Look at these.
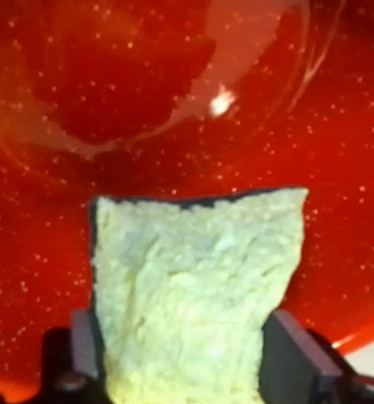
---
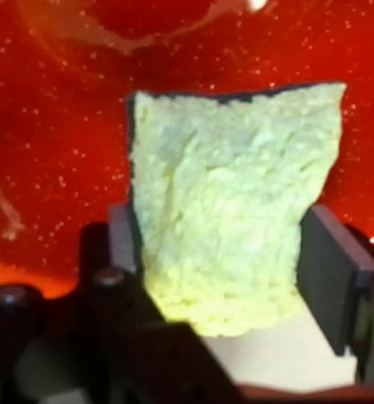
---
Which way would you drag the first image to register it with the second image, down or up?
Up.
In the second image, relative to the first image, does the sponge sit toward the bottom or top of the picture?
Top.
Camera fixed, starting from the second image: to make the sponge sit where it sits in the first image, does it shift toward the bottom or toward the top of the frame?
Toward the bottom.
